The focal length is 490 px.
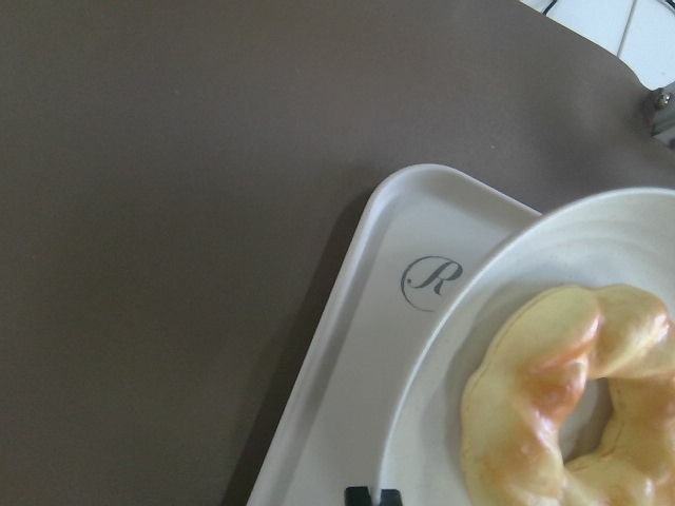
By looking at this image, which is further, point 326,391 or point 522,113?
point 522,113

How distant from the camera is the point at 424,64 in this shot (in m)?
0.248

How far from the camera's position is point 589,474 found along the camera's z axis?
19.8 cm

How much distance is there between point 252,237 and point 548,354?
126 mm

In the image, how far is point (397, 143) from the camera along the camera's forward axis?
23.7cm

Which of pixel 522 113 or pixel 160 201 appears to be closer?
pixel 160 201

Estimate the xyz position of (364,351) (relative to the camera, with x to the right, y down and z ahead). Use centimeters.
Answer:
(1.1, 4.1, 21.2)

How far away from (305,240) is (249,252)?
0.082 ft

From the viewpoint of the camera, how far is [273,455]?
19.7 cm

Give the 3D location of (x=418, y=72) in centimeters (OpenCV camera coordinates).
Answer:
(4.0, -9.2, 24.7)

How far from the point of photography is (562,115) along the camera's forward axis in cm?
26.8

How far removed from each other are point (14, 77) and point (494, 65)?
0.224 metres

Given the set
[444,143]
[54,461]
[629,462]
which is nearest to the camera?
[54,461]

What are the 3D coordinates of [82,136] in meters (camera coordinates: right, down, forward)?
(-0.103, -0.048, 0.198)

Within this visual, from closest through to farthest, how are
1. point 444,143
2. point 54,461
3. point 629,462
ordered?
point 54,461 → point 629,462 → point 444,143

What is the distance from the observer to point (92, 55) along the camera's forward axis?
0.204 metres

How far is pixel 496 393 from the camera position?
182 millimetres

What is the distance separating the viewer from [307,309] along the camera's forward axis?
0.693 feet

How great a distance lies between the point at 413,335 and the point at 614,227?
0.310 ft

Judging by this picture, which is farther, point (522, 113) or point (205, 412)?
point (522, 113)

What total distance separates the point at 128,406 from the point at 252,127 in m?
0.126

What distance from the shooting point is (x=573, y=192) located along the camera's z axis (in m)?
0.261

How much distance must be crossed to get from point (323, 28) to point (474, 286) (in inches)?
5.67
